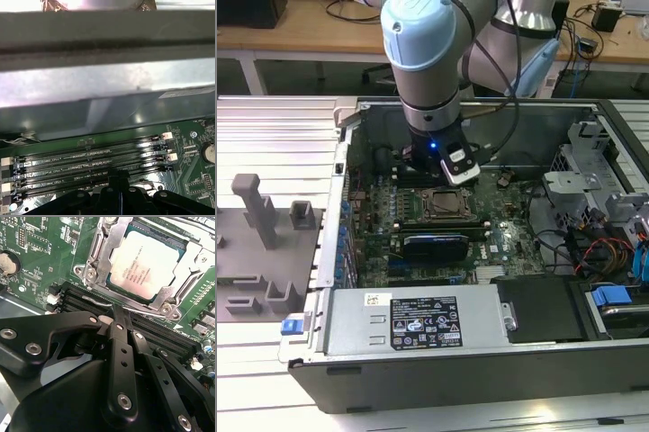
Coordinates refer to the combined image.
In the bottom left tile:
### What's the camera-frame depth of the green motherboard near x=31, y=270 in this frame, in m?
About 0.169 m.

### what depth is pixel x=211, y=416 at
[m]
0.080 m, roughly.

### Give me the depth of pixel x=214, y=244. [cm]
It's about 11.7 cm away.

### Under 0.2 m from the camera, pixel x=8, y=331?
yes

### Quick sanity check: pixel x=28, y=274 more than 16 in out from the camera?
no

